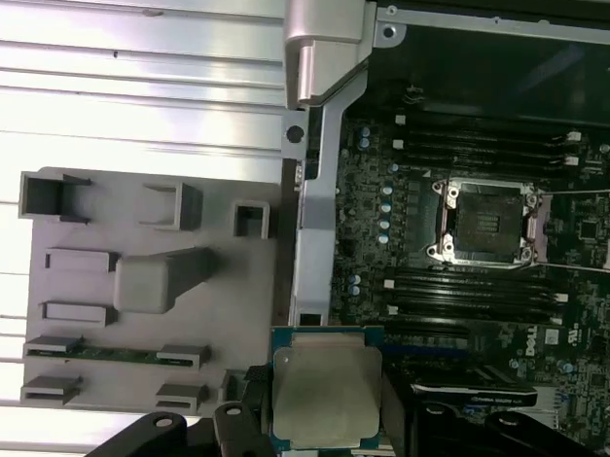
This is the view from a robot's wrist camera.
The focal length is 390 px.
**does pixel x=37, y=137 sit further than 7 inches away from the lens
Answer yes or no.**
Yes

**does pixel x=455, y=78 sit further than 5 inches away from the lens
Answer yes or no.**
Yes

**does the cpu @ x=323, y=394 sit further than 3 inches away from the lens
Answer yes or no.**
Yes

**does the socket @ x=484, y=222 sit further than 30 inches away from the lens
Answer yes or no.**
No

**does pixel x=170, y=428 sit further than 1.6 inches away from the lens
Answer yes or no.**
Yes

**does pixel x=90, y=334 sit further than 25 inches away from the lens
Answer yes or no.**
No

